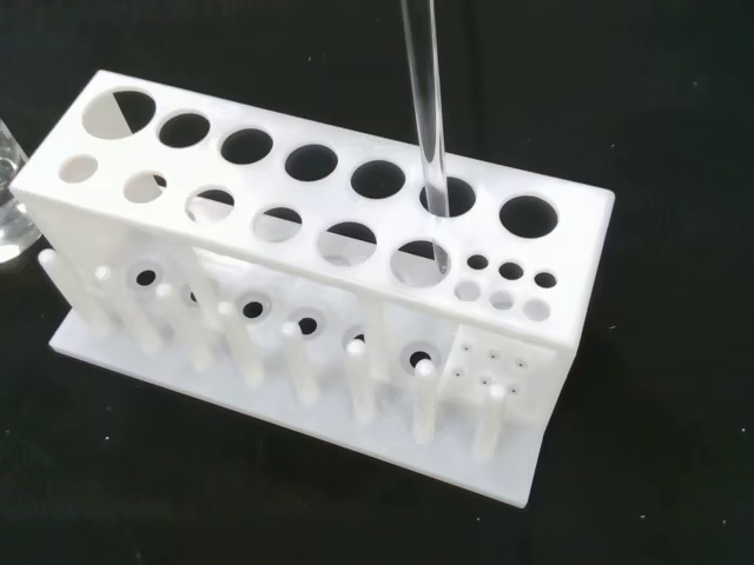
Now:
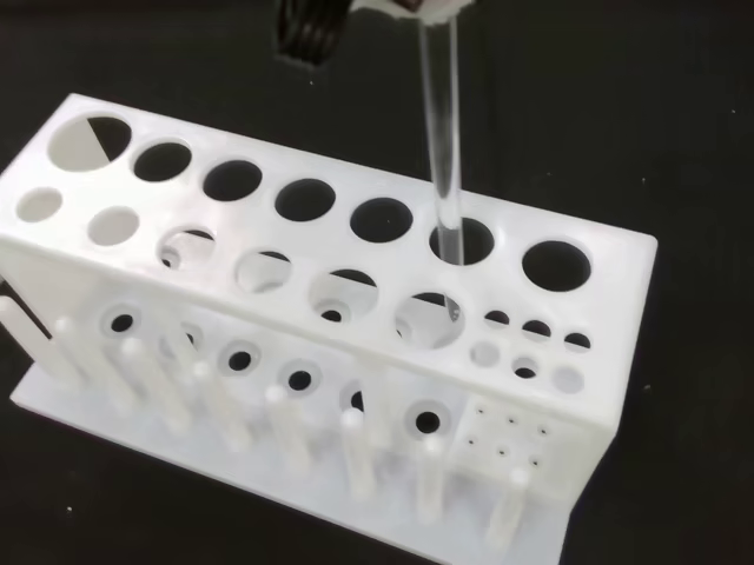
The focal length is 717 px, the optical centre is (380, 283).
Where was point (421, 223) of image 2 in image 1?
[412, 182]
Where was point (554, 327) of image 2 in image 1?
[525, 268]
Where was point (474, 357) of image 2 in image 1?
[458, 294]
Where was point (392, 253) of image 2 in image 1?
[388, 208]
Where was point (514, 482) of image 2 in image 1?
[493, 396]
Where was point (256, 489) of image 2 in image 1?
[271, 417]
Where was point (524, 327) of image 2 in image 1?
[501, 269]
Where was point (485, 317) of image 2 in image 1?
[468, 260]
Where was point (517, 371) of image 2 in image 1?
[494, 304]
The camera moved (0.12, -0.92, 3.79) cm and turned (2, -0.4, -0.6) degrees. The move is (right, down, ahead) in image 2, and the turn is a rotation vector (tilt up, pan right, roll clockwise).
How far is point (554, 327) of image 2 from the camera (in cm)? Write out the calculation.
Same point in image 1: (525, 268)
Lens distortion: small
With the camera's turn undone = (525, 268) rotated by (-2, 0.4, 0.6) degrees = (530, 295)
Parallax in y = 295 − 327 = -32 px
Pixels from centre = 295 − 283 = 12 px
Depth = (focal length × move down − pixels from centre × move ahead) ÷ parallax = (717 × (-0.92) − 12 × 3.79) ÷ (-32) = (-659.64 − 45.48) ÷ (-32) = -705.12 ÷ (-32) = 22.0 cm
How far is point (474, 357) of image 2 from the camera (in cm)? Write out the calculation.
Same point in image 1: (458, 294)
Lens distortion: small
With the camera's turn undone = (458, 294) rotated by (-2, 0.4, 0.6) degrees = (463, 320)
Parallax in y = 320 − 357 = -37 px
Pixels from centre = 320 − 283 = 37 px
Depth = (focal length × move down − pixels from centre × move ahead) ÷ parallax = (717 × (-0.92) − 37 × 3.79) ÷ (-37) = (-659.64 − 140.23) ÷ (-37) = -799.87 ÷ (-37) = 21.6 cm
